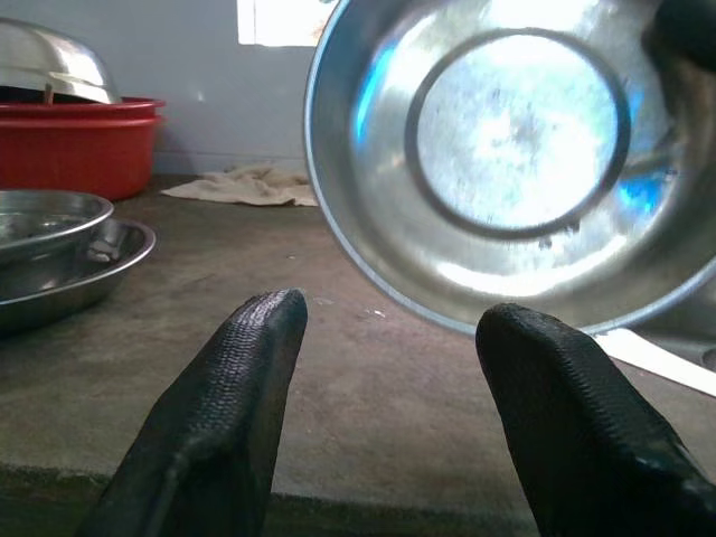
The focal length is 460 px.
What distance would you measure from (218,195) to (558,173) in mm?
477

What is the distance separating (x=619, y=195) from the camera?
6.79 inches

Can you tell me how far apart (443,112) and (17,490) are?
0.691 feet

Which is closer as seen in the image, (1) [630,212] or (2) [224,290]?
(1) [630,212]

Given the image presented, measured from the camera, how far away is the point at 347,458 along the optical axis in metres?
0.163

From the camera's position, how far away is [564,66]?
0.575 feet

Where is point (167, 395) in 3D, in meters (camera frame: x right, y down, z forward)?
(-0.028, 0.018, 0.064)

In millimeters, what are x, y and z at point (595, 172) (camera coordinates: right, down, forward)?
(90, -37, 176)

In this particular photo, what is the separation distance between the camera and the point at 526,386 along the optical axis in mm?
79

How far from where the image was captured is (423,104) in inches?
7.42

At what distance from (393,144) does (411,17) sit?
0.050 m

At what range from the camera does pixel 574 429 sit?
0.064m

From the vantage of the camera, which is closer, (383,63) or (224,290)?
(383,63)

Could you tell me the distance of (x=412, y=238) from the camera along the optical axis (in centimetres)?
20.3

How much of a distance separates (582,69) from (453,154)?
57 mm

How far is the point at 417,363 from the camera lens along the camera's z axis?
0.223 meters

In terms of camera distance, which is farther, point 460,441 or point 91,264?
point 91,264

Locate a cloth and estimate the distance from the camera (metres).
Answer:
(252, 188), 0.602 metres
